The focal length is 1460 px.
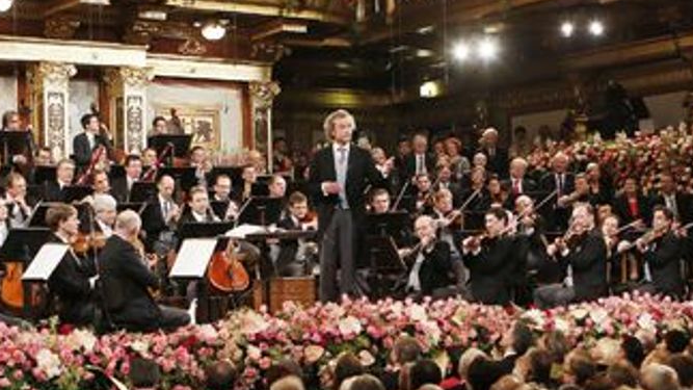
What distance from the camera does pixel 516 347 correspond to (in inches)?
322

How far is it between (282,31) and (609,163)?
495 centimetres

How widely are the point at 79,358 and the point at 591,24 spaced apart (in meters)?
11.7

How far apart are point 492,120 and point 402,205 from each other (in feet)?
20.7

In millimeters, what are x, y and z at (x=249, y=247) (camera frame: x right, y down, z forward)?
(-762, 410, 11501)

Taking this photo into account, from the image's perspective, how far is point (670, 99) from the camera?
18.4 meters

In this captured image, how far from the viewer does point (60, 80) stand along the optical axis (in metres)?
17.0

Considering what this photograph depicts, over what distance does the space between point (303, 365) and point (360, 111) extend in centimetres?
1388

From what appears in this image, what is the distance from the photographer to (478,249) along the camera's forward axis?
1222 cm

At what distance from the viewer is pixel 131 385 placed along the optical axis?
7699mm

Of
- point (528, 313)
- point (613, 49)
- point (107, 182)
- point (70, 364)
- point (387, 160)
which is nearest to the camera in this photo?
point (70, 364)

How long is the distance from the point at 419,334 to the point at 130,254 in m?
1.94

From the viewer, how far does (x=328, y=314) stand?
8647 mm

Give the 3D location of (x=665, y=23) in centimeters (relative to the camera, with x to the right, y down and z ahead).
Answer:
(391, -210, 1787)

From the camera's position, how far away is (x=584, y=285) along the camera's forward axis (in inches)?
504

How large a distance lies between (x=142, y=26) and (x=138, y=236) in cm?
700

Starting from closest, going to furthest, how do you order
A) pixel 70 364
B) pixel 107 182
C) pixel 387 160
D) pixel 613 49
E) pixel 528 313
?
pixel 70 364 → pixel 528 313 → pixel 107 182 → pixel 387 160 → pixel 613 49

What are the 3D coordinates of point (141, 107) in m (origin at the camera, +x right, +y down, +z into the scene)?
(-2.49, -1.06, 17.71)

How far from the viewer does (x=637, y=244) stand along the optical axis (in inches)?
527

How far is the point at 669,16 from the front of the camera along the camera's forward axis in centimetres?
1756

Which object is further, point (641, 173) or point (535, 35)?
point (535, 35)

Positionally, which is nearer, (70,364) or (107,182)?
(70,364)
